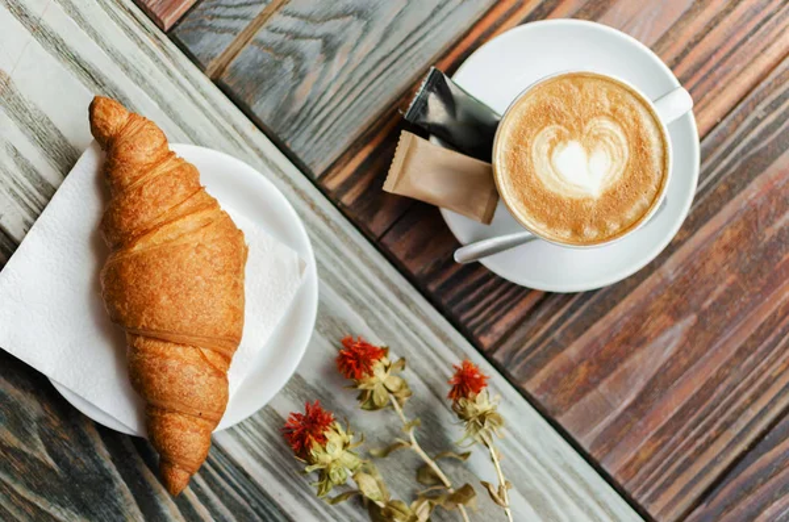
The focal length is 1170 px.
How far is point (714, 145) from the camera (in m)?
0.606
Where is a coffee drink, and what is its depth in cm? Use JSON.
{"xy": [580, 159], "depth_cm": 54.2}
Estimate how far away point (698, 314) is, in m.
0.611
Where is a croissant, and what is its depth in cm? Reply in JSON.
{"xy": [168, 285], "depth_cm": 55.6}
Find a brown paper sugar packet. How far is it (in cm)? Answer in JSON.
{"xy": [442, 178], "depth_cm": 56.2}
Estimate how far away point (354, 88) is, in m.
0.603
